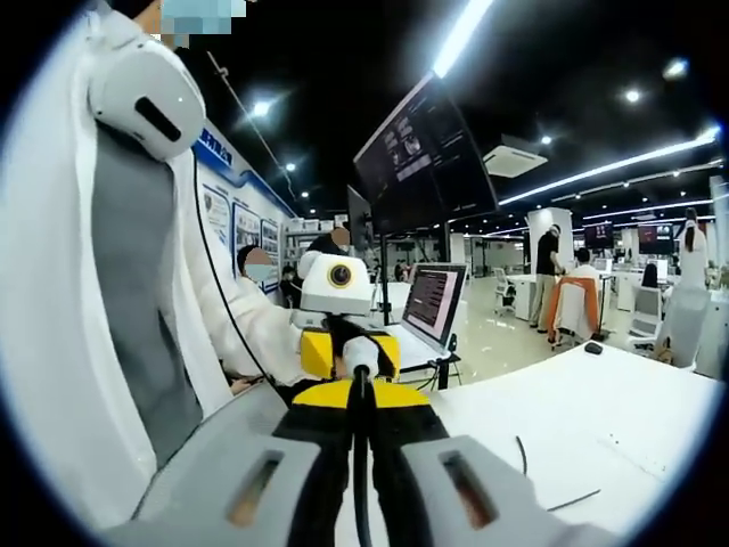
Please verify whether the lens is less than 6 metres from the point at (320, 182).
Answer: yep
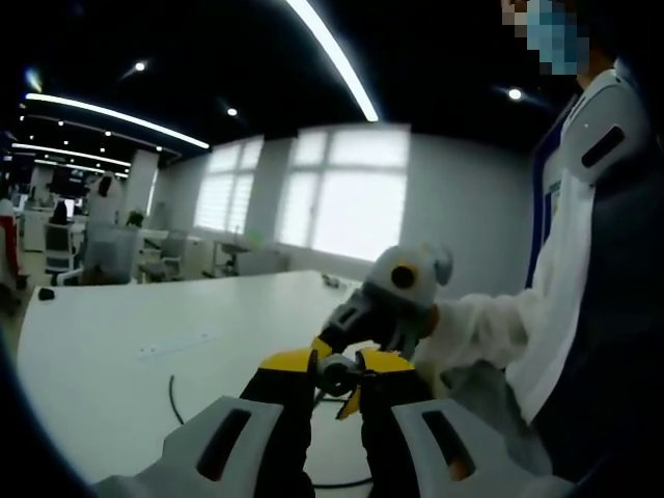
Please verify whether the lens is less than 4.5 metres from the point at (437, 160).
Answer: yep
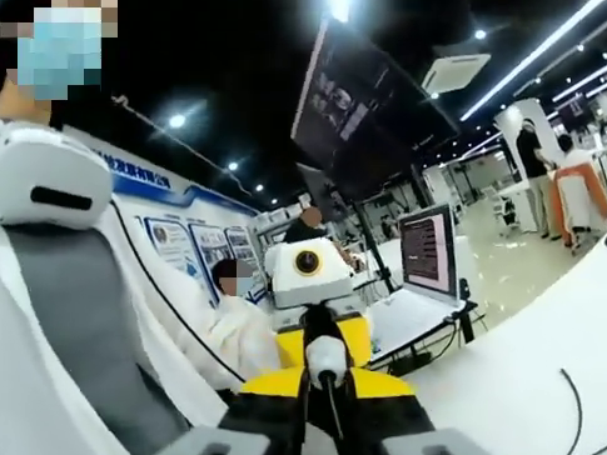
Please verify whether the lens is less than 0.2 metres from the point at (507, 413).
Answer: nope
